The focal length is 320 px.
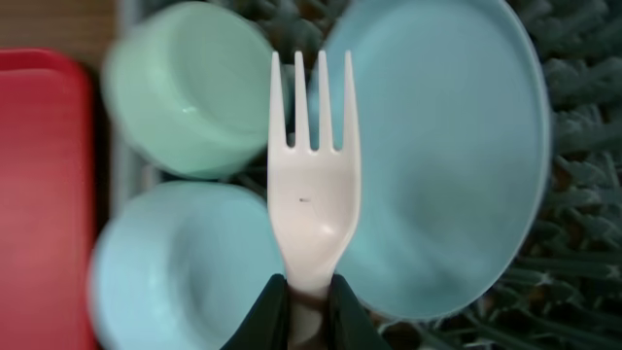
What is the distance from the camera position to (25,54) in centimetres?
28.3

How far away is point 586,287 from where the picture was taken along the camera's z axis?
270 millimetres

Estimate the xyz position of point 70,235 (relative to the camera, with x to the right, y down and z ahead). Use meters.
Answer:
(-0.203, 0.052, 0.267)

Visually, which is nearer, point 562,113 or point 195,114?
point 195,114

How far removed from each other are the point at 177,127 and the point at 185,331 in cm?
10.6

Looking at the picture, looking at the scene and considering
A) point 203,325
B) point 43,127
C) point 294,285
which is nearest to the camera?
point 294,285

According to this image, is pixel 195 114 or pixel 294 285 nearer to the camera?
pixel 294 285

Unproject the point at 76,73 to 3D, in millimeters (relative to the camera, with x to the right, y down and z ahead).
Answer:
(-209, -91, 282)

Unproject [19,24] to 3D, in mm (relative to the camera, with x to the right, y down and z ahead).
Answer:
(-277, -144, 302)

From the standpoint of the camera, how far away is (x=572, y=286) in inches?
10.71

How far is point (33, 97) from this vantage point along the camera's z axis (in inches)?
11.28

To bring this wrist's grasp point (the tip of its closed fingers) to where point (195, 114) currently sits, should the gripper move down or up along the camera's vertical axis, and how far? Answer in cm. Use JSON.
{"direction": "up", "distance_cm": 6.8}

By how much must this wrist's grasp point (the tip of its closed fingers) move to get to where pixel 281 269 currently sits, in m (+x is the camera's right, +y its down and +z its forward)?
(-0.017, 0.028, 0.113)

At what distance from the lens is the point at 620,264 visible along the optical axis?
232 millimetres

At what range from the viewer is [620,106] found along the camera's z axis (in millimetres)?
312

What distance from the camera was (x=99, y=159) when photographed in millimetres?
284

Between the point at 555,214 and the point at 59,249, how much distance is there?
1.474 ft

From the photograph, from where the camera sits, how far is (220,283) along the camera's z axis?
0.168 meters

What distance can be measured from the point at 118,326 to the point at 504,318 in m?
0.304

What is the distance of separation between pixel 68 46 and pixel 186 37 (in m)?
0.210

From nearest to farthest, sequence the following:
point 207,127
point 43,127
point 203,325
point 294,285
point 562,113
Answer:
1. point 294,285
2. point 203,325
3. point 207,127
4. point 43,127
5. point 562,113

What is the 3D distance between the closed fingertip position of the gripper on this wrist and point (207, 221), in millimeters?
92

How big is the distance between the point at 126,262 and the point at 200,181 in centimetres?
6.9

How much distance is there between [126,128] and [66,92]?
16.2 cm

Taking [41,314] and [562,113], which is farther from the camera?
[562,113]

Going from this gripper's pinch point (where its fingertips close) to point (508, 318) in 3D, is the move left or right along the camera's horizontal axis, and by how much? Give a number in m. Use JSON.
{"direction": "right", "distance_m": 0.181}

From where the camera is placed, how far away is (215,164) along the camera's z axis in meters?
0.198
